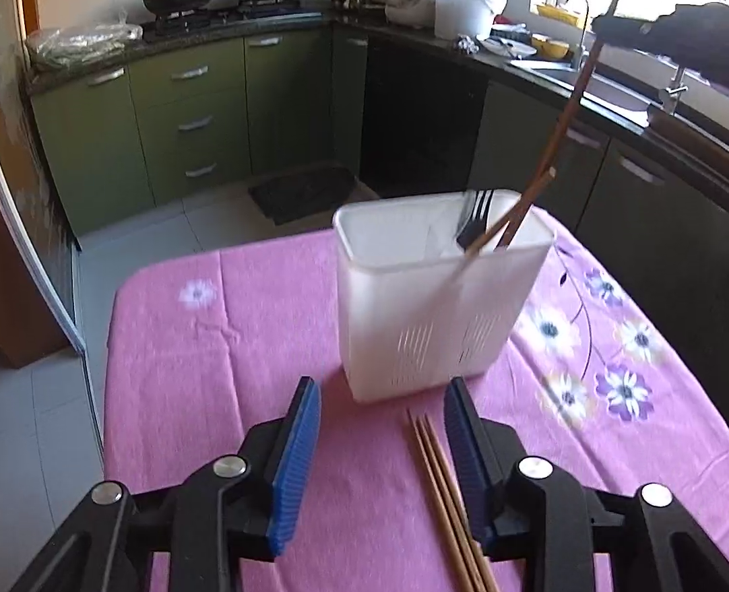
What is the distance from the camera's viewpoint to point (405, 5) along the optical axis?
125.8 centimetres

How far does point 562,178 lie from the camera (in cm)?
94.2

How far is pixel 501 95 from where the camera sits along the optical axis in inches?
39.09

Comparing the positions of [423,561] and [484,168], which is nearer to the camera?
[423,561]

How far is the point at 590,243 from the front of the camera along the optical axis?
941 millimetres

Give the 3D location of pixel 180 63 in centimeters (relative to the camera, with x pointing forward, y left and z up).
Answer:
(128.3, 71.0, 87.6)

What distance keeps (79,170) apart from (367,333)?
1.632 metres

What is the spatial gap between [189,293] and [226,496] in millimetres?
386

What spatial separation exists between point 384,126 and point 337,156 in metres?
0.460

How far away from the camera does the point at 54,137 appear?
3.787 feet

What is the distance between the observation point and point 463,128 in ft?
3.842

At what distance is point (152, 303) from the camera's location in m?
0.408

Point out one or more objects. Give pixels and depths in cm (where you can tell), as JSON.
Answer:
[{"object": "brown chopstick", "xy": [561, 130]}, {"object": "pink flowered tablecloth", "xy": [224, 359], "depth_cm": 36.6}, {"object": "black fork", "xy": [477, 217], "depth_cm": 29.7}, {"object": "white utensil holder", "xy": [433, 291], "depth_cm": 25.3}]

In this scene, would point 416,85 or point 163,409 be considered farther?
point 416,85

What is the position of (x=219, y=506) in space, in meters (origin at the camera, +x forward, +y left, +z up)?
(0.068, 0.028, -0.040)

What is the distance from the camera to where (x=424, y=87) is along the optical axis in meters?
1.234

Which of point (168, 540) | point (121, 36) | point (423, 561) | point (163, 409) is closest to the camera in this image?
point (168, 540)

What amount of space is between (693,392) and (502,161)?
90.2cm
